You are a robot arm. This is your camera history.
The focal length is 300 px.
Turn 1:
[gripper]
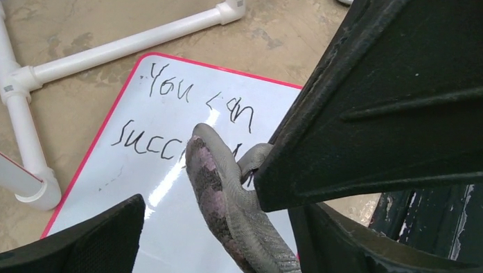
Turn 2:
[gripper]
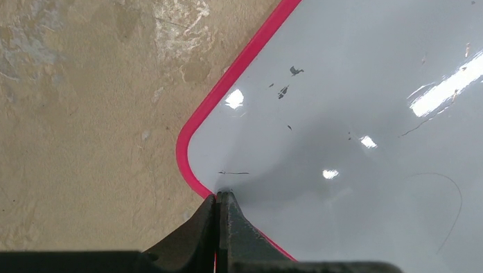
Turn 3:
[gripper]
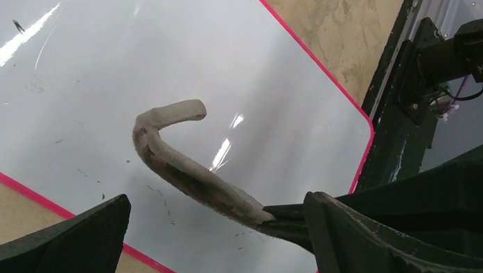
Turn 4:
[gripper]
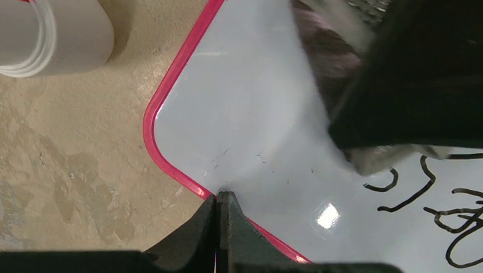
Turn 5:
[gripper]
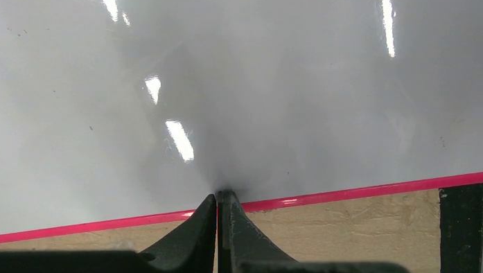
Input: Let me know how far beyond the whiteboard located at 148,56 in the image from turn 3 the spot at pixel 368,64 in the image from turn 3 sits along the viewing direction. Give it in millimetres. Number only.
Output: 175
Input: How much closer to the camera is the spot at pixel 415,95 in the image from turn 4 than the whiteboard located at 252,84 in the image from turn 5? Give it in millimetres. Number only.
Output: 36
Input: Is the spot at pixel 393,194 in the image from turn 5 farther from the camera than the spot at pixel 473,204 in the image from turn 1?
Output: no
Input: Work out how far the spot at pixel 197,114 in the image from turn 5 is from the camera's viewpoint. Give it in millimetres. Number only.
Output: 133
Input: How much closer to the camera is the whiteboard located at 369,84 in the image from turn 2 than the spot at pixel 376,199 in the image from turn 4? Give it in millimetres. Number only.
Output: 20
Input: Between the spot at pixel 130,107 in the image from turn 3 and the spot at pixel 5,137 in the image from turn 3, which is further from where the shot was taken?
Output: spot at pixel 130,107 in the image from turn 3
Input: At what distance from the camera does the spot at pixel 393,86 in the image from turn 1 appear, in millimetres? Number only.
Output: 81
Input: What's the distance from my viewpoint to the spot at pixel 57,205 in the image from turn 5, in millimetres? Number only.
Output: 155
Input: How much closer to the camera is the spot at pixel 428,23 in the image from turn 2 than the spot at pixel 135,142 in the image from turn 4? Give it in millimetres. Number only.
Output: 44
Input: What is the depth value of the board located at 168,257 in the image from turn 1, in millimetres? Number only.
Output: 335
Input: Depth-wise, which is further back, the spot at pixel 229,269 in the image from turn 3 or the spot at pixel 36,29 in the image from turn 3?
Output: spot at pixel 229,269 in the image from turn 3
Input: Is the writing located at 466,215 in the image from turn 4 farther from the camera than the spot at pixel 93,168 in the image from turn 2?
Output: no
